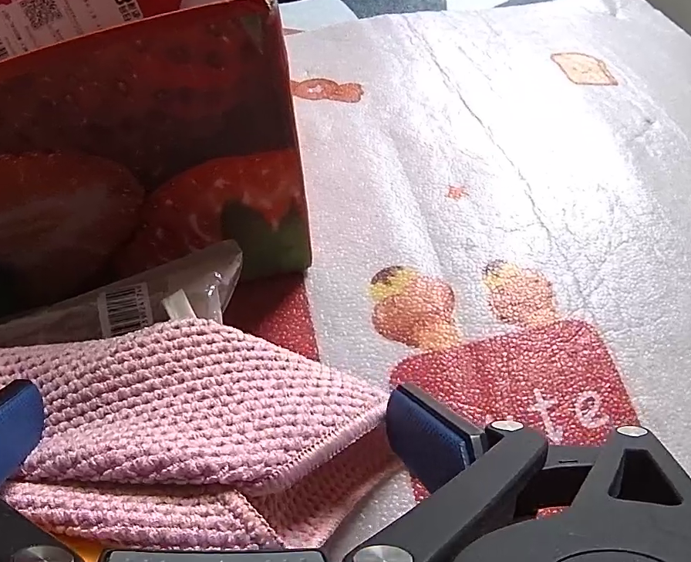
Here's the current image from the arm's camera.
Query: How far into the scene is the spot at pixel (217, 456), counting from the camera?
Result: 12.3 cm.
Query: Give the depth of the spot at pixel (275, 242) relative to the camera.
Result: 23.8 cm.
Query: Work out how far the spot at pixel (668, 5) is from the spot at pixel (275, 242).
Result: 94.4 cm.
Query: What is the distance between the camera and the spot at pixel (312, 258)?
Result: 26.4 cm.
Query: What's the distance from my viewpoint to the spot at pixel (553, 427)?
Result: 20.6 cm.
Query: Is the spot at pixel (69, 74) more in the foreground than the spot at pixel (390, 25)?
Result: Yes.
